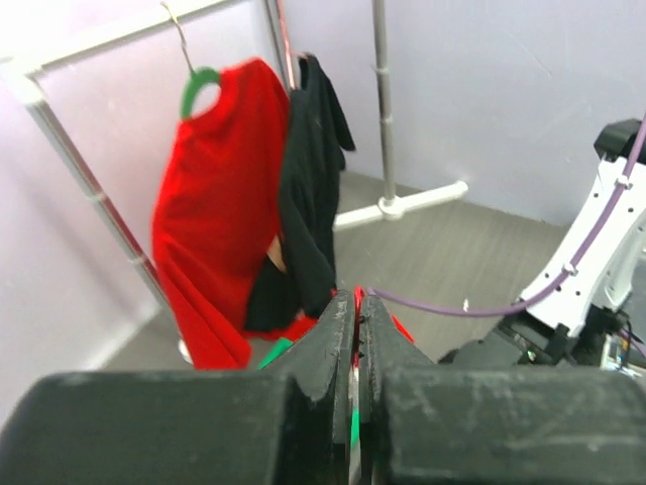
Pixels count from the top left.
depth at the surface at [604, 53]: 67.6cm
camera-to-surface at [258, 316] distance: 79.7cm
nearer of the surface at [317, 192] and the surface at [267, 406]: the surface at [267, 406]
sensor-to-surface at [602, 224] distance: 39.7cm
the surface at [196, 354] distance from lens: 62.2cm
